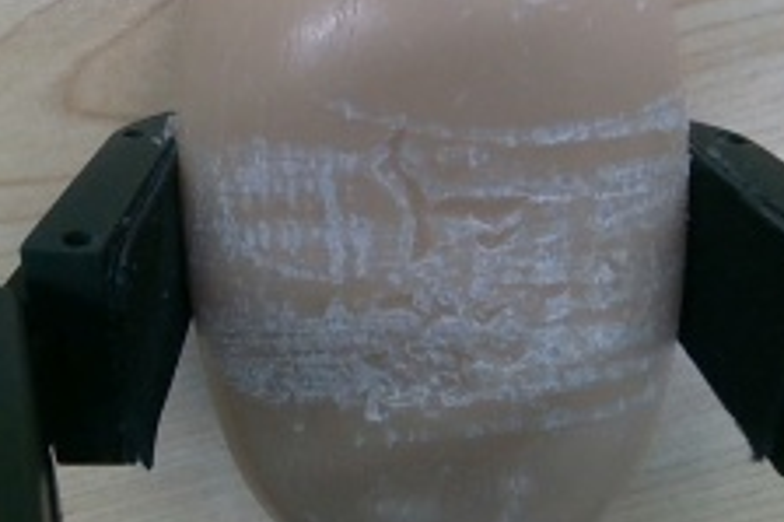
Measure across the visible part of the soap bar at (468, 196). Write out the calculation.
Actual size ~ 5.0 cm
Edge pixels: (183, 196), (684, 196)
Apparent size = 684 - 183 = 501 px
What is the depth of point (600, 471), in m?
0.077
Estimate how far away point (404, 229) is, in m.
0.069
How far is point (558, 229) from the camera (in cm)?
7.0
